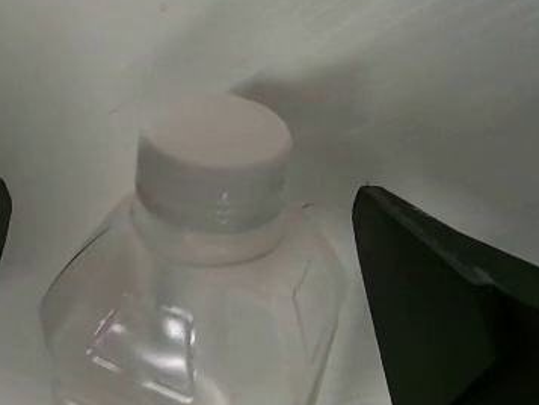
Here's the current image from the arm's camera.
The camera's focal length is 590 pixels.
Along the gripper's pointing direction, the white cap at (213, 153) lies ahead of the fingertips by 0.6 in.
